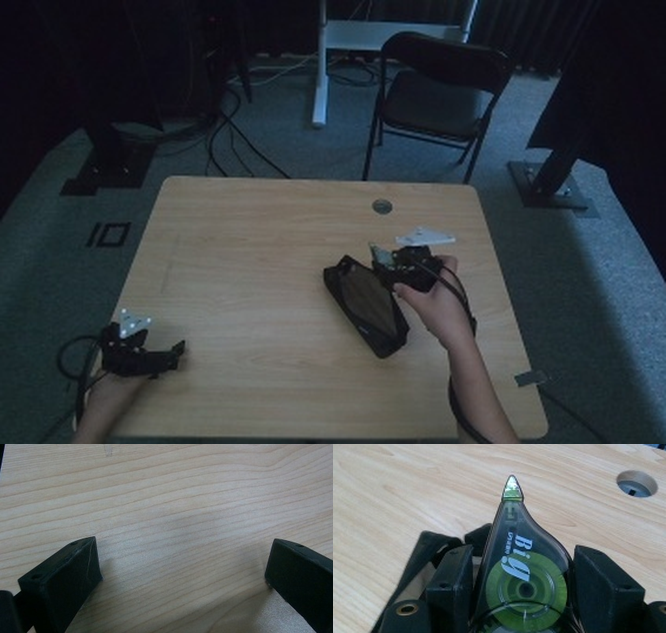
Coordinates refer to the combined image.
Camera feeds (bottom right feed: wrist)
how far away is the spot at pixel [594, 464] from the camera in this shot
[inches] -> about 13.8 inches
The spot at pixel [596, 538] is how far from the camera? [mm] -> about 279 millimetres
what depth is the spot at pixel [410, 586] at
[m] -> about 0.182 metres
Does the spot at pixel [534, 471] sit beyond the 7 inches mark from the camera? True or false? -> true
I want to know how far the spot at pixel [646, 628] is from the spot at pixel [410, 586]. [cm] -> about 15.6 centimetres
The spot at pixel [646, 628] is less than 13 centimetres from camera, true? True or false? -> true
